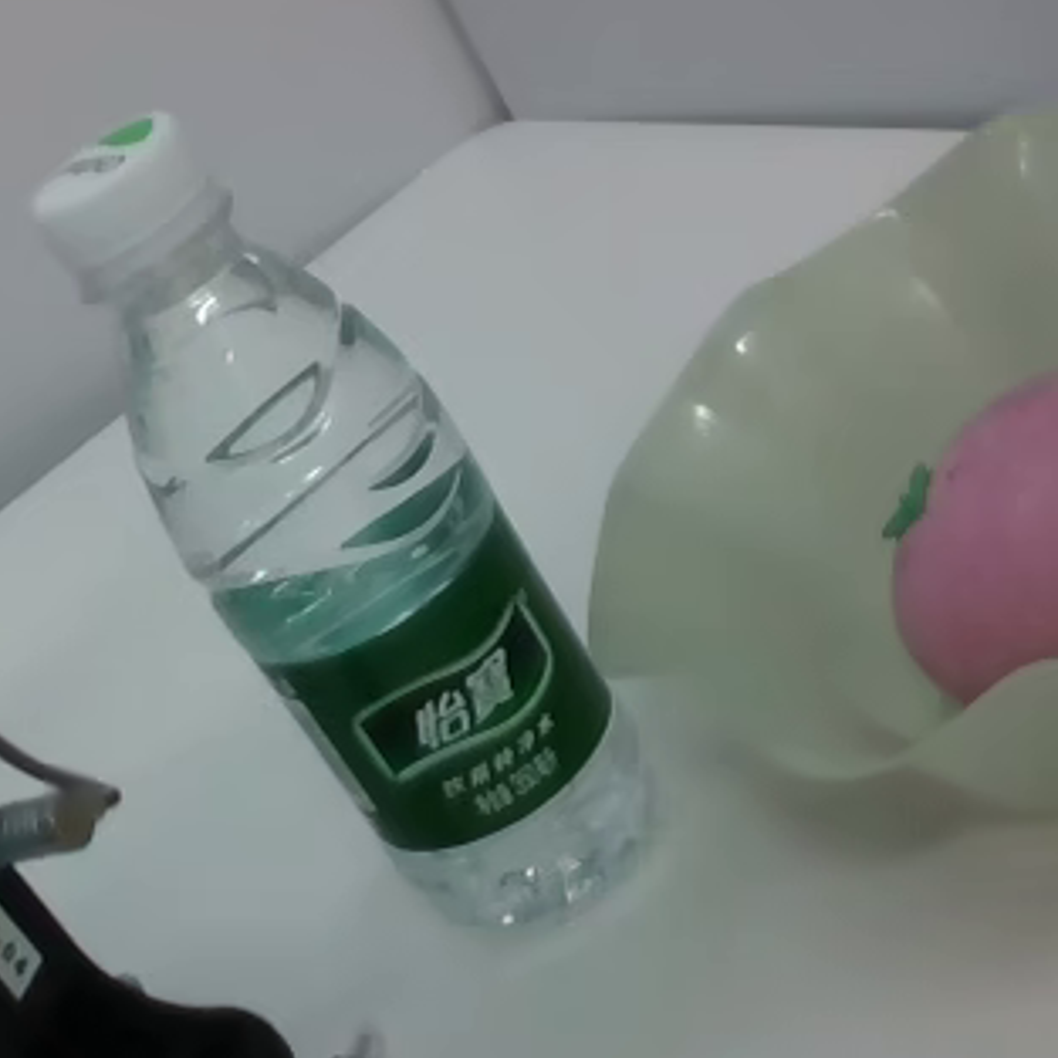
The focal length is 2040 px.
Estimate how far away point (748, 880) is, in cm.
41.0
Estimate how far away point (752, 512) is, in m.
0.445
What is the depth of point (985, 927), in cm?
36.7
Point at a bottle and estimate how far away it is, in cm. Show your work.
Position in the image: (370, 613)
Edge pixels: (98, 142), (576, 907)
Span in the image = sqrt((576 - 98)^2 + (907 - 142)^2) = 902 px
True span ≈ 17.9 cm
Depth = focal length * true span / span in the image = 2040 * 17.9 / 902 = 40.5 cm
